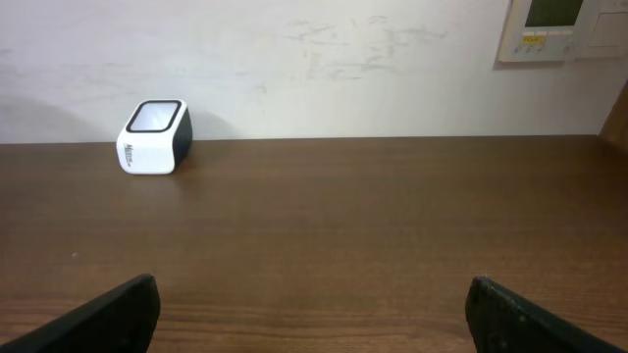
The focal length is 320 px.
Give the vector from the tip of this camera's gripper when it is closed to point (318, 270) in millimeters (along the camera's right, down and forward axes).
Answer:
(8, 64, 235)

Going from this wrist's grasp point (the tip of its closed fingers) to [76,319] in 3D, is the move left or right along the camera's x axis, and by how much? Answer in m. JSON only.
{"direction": "left", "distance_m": 0.049}

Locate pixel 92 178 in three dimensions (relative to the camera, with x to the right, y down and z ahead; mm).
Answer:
(-351, 6, 507)

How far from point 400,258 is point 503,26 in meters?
0.474

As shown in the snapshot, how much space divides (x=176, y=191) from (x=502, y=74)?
610 mm

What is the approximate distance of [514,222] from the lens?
0.394 meters

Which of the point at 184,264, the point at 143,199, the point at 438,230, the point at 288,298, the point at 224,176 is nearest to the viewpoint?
the point at 288,298

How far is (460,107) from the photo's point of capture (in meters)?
0.622

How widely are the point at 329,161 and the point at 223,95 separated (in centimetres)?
24.2

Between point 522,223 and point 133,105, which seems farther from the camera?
point 133,105

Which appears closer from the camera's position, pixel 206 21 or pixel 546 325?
pixel 546 325

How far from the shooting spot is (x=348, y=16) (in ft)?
1.775

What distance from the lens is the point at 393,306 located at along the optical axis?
0.290m

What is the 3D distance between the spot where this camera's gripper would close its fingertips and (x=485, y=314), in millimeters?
48

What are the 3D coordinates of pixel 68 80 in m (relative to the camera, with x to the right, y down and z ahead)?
(-0.453, -0.176, 0.587)

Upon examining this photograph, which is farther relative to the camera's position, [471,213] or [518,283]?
[471,213]

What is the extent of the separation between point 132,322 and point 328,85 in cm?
56.2

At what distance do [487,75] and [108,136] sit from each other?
0.751 meters

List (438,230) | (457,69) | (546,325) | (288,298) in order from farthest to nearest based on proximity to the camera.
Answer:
(457,69)
(438,230)
(288,298)
(546,325)

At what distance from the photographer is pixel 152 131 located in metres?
0.504

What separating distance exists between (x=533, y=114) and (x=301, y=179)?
1.623 feet

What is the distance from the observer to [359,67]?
582 mm

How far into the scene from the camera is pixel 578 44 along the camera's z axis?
0.566m

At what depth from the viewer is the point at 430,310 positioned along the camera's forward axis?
0.285 meters

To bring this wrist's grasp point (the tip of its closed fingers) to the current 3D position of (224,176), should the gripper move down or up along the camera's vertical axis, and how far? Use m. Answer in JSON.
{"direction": "up", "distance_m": 0.034}

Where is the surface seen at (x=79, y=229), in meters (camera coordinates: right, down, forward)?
(-0.289, 0.068, 0.394)

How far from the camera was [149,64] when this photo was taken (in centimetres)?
57.5
